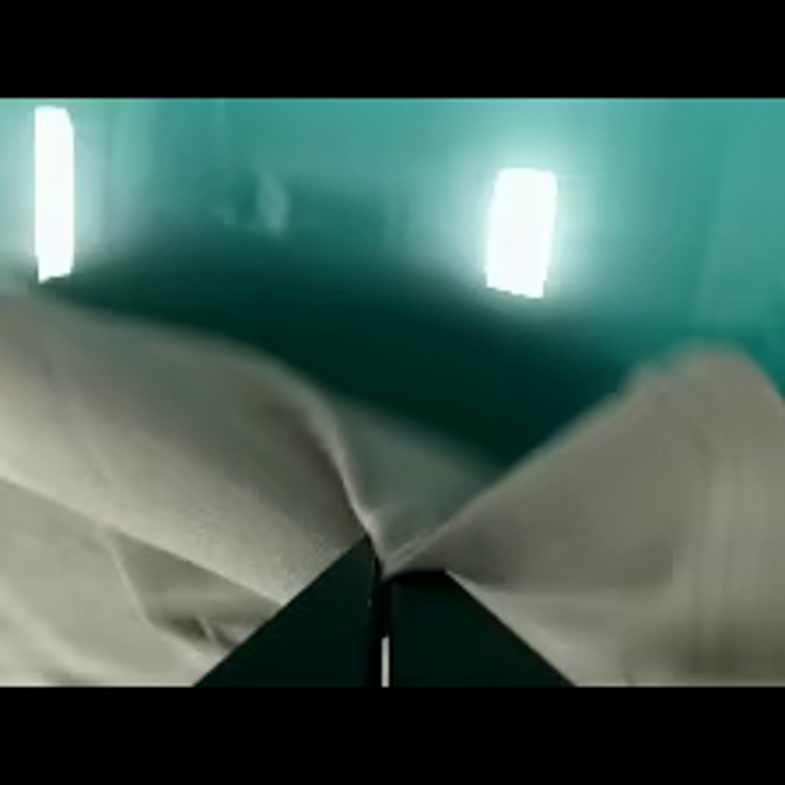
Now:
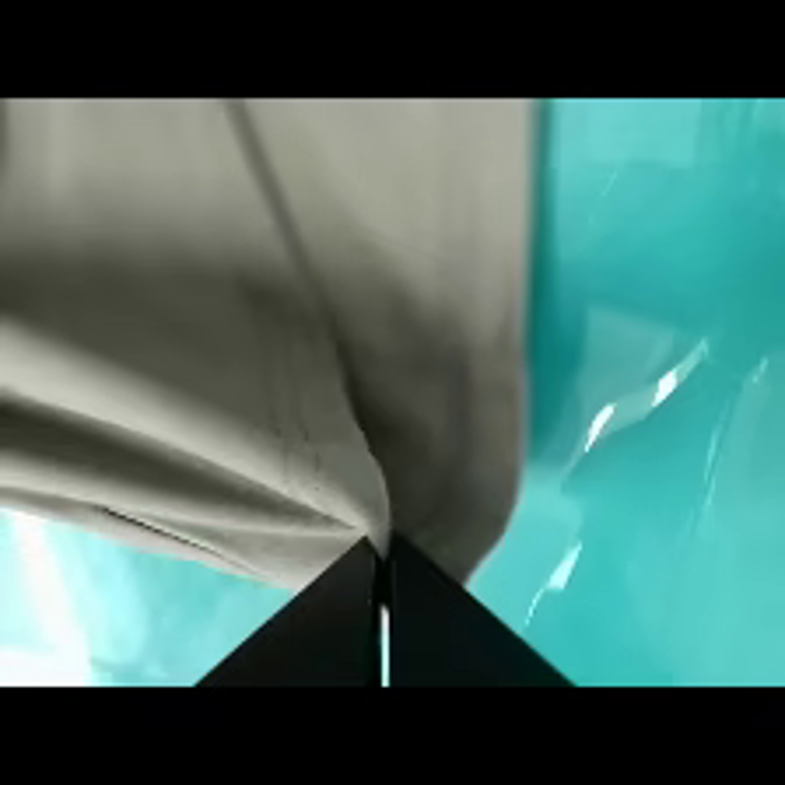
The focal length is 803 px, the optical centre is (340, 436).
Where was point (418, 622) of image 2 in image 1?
on the gripper
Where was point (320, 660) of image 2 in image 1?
on the gripper
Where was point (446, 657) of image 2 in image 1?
on the gripper
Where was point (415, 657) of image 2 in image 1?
on the gripper
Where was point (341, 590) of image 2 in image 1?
on the gripper
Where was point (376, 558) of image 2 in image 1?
on the gripper
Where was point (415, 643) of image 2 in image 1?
on the gripper
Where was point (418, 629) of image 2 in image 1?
on the gripper
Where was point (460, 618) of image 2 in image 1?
on the gripper
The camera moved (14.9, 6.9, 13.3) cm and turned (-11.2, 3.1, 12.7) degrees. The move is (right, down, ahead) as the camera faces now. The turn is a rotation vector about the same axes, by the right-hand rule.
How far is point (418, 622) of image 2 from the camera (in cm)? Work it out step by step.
In image 1: it moves with the camera, so can't triangulate
Depth ≈ 12.9 cm
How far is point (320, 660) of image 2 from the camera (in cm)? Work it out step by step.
In image 1: it moves with the camera, so can't triangulate
Depth ≈ 11.0 cm
